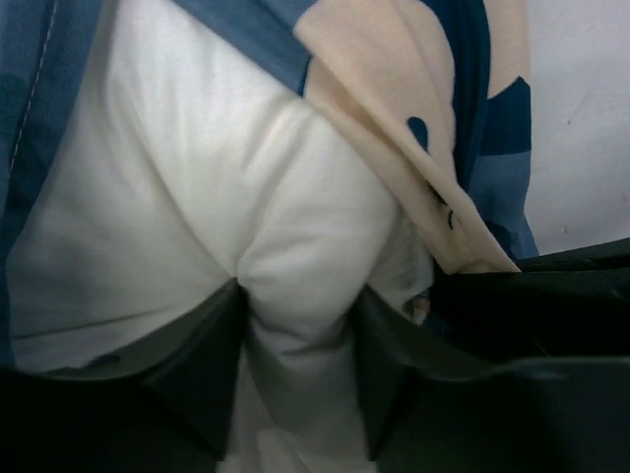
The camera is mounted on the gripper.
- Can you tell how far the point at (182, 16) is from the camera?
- About 4.5 inches from the camera.
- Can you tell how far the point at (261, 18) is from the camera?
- About 4.2 inches from the camera.
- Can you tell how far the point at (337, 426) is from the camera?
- About 5.2 inches from the camera.
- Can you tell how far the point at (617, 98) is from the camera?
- About 9.5 inches from the camera.
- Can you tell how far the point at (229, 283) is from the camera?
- About 5.3 inches from the camera.
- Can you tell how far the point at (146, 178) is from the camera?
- About 5.2 inches from the camera.
